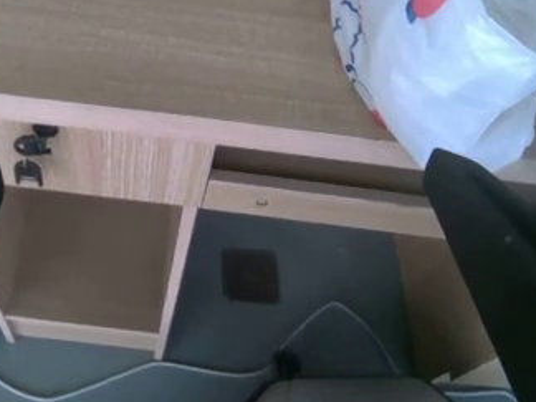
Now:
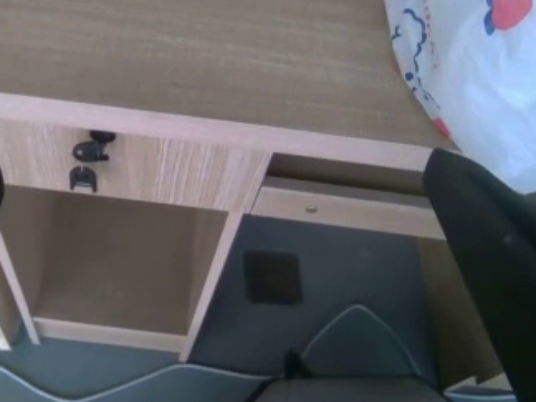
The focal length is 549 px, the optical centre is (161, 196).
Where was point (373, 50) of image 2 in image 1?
[317, 42]
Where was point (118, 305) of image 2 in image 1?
[91, 303]
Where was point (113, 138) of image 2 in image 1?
[56, 131]
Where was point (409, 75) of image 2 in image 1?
[349, 66]
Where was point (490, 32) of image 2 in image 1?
[412, 20]
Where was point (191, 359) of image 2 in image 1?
[165, 357]
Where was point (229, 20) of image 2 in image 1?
[173, 14]
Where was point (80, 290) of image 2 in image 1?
[53, 288]
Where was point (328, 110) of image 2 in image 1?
[266, 101]
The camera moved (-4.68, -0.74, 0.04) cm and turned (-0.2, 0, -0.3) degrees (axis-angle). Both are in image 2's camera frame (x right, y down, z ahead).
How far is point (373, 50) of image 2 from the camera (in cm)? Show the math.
Same point in image 1: (317, 42)
Lens distortion: small
Without the rotation = (317, 42) rotated by (0.2, 0, 0.3) degrees = (318, 41)
Disparity in x = 318 - 373 = -55 px
Pixels from centre = 318 - 161 = 157 px
Depth = (focal length × move right - pixels from centre × move ahead) / disparity = (549 × (-4.68) - 157 × 0.04) / (-55) = (-2569.32 - 6.28) / (-55) = -2575.6 / (-55) = 46.8 cm
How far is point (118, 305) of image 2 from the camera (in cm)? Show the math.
Same point in image 1: (91, 303)
Lens distortion: small
Without the rotation = (91, 303) rotated by (0.2, 0, 0.3) degrees = (90, 301)
Disparity in x = 90 - 118 = -28 px
Pixels from centre = 90 - 161 = -71 px
Depth = (focal length × move right - pixels from centre × move ahead) / disparity = (549 × (-4.68) - (-71) × 0.04) / (-28) = (-2569.32 - (-2.84)) / (-28) = -2566.48 / (-28) = 91.7 cm
